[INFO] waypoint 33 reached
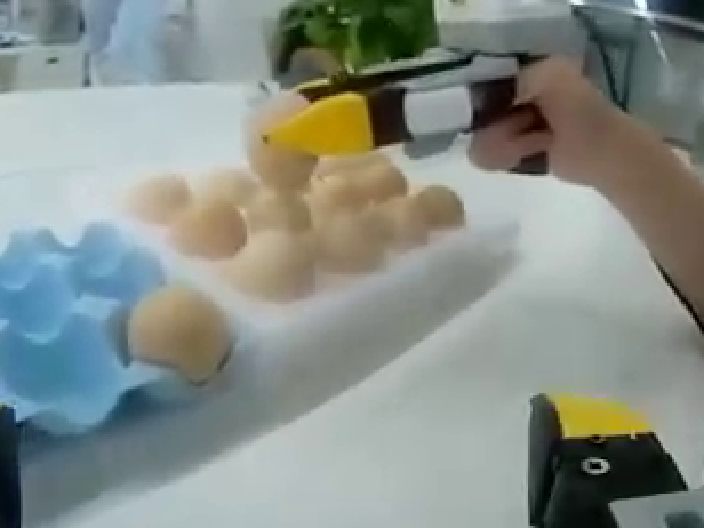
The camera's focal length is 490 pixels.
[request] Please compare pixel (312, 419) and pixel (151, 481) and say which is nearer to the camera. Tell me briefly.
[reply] Pixel (151, 481), it seems.
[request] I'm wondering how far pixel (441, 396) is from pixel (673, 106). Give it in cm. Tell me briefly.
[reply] Straight line: 632.7 cm.
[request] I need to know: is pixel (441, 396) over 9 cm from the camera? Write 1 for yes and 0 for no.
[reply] 1
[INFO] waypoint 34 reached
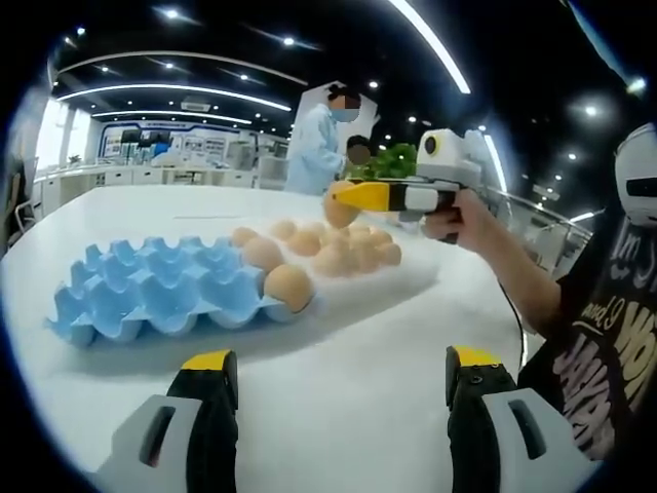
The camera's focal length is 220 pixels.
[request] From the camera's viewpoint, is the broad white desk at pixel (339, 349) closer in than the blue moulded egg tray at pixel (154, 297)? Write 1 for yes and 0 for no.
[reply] 0
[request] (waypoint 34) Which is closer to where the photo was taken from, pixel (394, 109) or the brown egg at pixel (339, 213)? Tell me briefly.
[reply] I'd say the brown egg at pixel (339, 213).
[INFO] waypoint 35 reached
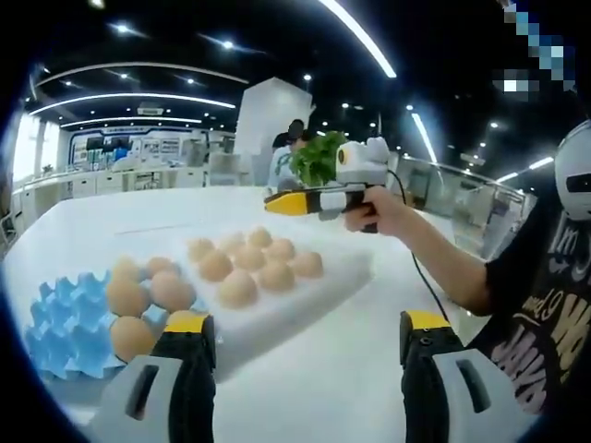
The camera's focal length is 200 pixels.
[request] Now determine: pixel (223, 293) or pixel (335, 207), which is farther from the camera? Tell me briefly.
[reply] Pixel (335, 207) is farther.
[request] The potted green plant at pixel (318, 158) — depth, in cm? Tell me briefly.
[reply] About 71.7 cm.
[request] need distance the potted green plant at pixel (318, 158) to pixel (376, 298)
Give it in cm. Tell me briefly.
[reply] About 59.0 cm.
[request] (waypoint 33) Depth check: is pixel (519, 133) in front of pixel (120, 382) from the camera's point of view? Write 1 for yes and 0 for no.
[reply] 0
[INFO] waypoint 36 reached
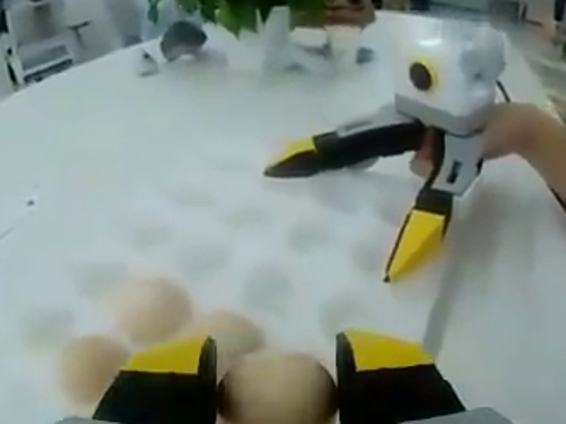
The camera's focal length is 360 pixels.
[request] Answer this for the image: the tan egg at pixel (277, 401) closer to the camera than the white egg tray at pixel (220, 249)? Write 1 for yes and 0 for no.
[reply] 1
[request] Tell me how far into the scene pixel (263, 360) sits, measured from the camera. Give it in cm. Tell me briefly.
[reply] That's 10.3 cm.
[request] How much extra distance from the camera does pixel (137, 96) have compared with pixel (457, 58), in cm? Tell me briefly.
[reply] I'd say 38.3 cm.
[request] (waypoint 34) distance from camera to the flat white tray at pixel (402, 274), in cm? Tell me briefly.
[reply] Roughly 28.0 cm.
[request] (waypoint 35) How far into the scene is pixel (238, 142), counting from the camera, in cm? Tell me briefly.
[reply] I'd say 353.4 cm.
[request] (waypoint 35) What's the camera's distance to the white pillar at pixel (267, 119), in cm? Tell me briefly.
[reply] The camera is 301.4 cm from the white pillar at pixel (267, 119).
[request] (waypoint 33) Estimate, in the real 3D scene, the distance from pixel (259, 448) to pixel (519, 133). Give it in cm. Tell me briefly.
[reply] It's about 23.2 cm.
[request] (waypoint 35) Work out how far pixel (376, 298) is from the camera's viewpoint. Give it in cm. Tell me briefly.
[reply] Roughly 25.6 cm.
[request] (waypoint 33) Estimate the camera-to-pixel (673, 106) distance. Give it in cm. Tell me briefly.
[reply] Maybe 478.6 cm.
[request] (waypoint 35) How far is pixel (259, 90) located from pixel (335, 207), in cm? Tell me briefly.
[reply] Straight line: 393.6 cm.
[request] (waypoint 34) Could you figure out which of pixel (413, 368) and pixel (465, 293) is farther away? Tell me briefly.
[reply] Pixel (465, 293) is further away.
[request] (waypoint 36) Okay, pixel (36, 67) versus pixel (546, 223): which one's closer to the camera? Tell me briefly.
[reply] pixel (546, 223)
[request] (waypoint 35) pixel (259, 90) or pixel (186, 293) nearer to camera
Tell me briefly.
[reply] Pixel (186, 293) is nearer.
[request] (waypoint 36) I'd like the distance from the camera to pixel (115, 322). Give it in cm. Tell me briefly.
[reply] Estimated at 18.0 cm.
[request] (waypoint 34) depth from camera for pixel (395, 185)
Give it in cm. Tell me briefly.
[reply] 19.5 cm or so.
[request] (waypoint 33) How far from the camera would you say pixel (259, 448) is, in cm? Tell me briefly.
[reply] I'd say 17.2 cm.
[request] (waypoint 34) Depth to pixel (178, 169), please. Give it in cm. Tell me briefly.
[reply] About 201.8 cm.
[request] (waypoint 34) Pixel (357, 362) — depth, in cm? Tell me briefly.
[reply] The camera is 14.8 cm from pixel (357, 362).
